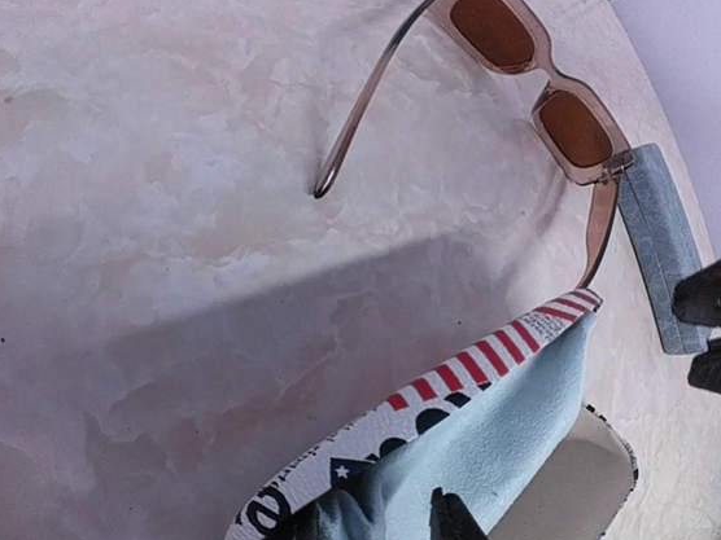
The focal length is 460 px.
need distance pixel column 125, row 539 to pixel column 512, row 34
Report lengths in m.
around 0.263 m
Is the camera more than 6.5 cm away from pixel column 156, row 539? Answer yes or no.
yes
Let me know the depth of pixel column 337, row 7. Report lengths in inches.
around 7.3 in
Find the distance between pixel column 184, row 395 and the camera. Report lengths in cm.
around 11.5 cm
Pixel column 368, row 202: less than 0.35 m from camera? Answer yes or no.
yes
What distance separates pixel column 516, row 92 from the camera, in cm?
around 25.3 cm
